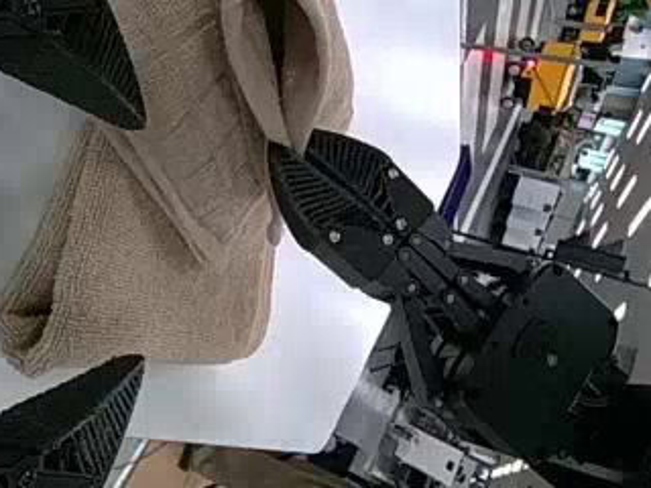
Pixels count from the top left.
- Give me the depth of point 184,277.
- 25.5 centimeters
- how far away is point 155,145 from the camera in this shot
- 20.9 centimeters
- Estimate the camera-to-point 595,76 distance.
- 724.8 centimeters
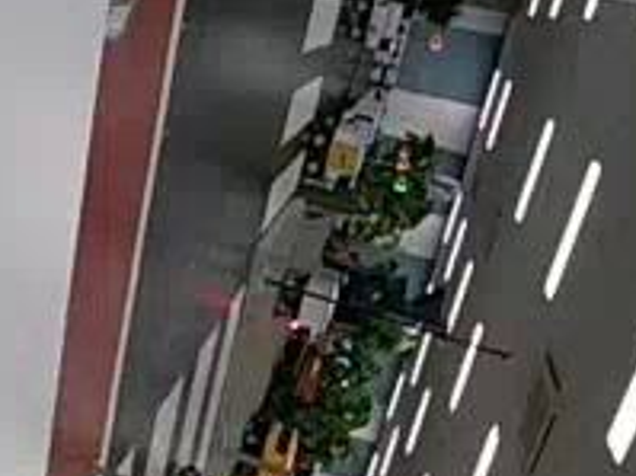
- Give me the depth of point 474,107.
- 928.0 centimeters
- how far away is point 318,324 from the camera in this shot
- 871.1 centimeters
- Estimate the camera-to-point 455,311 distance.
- 920.7 centimeters
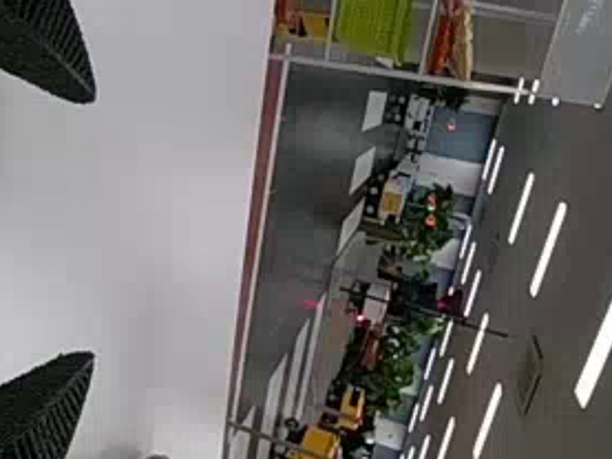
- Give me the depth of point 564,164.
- 633.3 centimeters
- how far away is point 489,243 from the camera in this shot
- 903.6 centimeters
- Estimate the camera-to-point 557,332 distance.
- 507.7 centimeters
